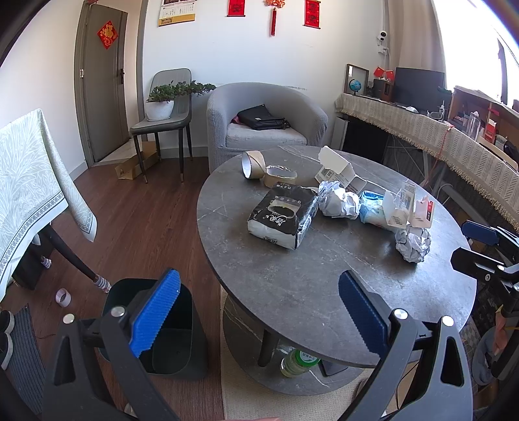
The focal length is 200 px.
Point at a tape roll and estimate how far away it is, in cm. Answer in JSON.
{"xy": [253, 161], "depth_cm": 27.3}
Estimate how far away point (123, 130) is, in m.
2.052
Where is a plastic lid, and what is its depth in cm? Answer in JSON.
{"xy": [305, 360], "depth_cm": 28.4}
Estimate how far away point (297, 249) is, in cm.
19.5
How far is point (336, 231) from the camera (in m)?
0.220
